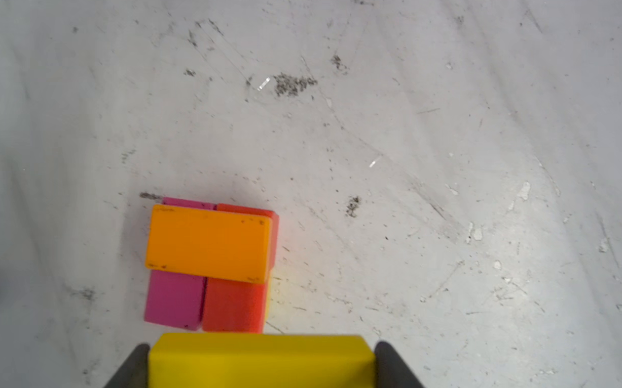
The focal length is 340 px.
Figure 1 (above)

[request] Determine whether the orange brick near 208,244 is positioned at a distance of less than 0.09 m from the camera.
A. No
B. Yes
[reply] A
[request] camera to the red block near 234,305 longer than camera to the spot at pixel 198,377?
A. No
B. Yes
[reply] B
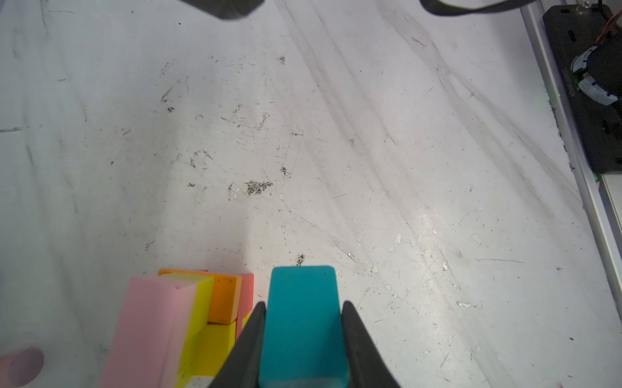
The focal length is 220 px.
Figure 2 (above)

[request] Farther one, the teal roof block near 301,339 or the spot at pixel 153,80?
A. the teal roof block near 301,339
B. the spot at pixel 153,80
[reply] B
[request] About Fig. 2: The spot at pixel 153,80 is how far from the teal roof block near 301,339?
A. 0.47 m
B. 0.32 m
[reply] B
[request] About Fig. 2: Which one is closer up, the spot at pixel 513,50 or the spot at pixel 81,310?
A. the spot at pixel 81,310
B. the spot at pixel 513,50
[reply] A
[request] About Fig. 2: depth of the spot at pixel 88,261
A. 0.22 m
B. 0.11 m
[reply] A
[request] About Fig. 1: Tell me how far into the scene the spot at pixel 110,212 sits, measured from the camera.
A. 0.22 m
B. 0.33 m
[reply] A
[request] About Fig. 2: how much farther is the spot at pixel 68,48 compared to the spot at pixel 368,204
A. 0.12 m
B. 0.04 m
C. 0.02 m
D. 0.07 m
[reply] D
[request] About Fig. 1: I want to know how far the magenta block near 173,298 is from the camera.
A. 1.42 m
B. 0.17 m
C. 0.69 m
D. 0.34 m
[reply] B
